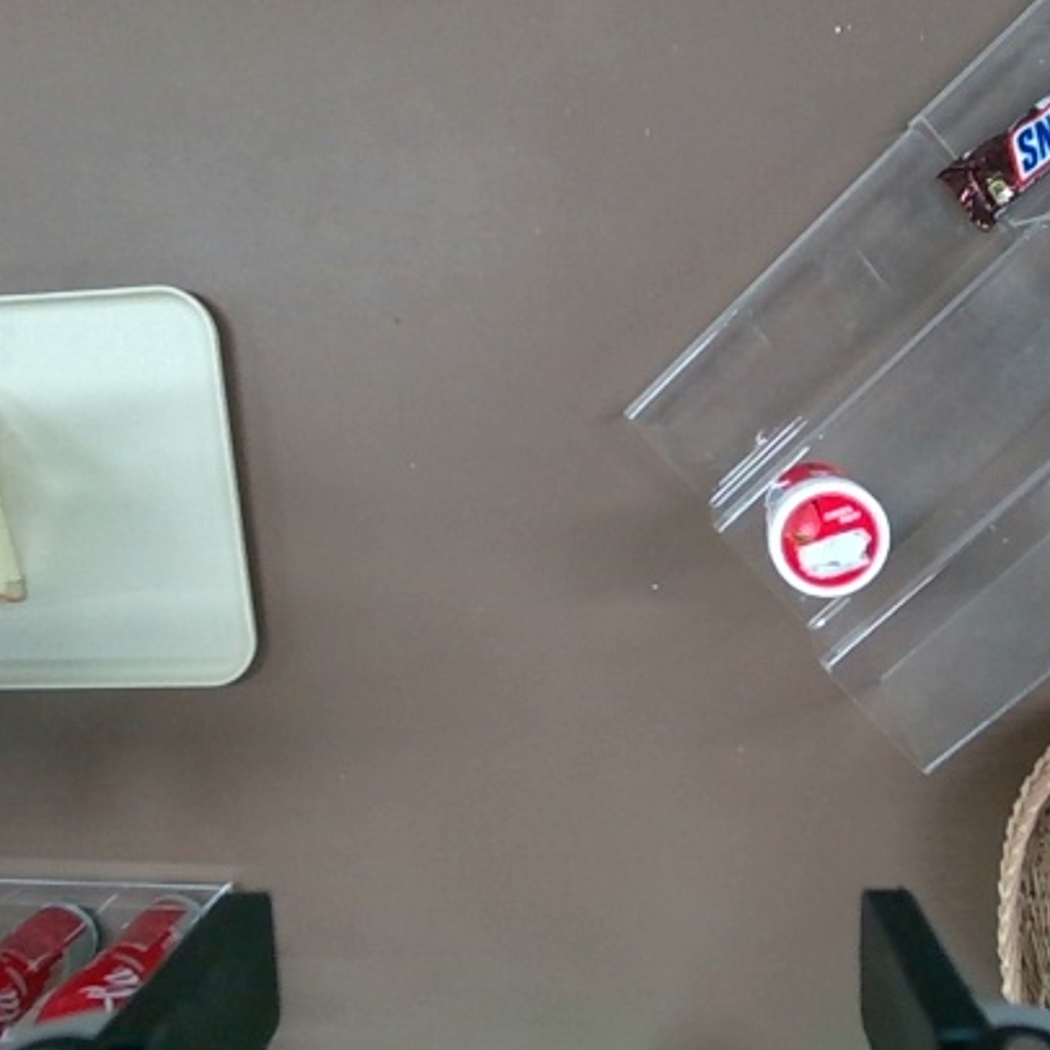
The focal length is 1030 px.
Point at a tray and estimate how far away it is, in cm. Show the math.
Location: (109, 474)
Edges: (23, 297), (27, 690)
Size in pixels = sqrt((27 - 23)**2 + (690 - 297)**2) = 393 px
True size ~ 24.7 cm
Distance from the camera = focal length * true size / size in pixels = 1030 * 24.7 / 393 = 64.7 cm
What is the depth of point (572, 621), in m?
0.624
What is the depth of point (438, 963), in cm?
68.4
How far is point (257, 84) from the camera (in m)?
0.571
